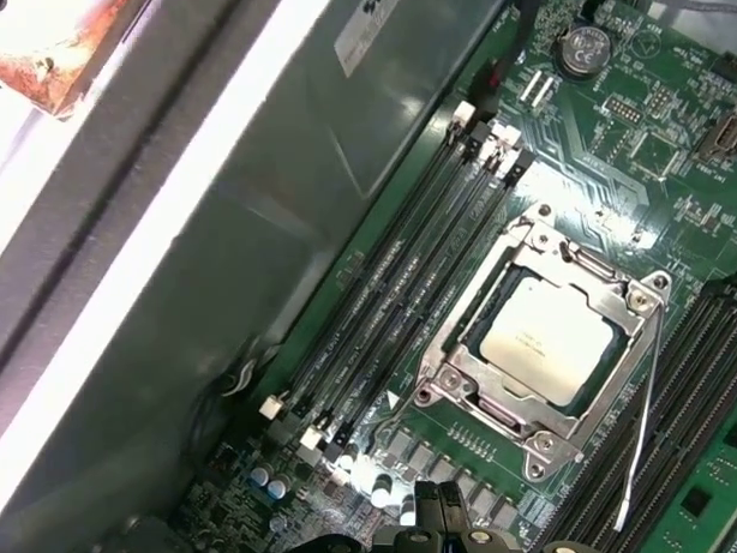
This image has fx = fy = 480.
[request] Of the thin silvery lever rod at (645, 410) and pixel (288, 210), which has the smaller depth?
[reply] pixel (288, 210)
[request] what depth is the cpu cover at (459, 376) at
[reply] 19.5 cm
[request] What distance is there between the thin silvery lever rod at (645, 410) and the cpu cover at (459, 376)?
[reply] 7.5 cm
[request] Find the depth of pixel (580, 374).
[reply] 19.0 cm
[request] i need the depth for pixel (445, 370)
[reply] 19.7 cm
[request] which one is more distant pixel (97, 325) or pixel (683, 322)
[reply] pixel (683, 322)
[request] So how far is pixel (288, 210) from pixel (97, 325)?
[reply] 7.7 cm
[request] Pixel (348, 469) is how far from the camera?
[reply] 20.4 cm
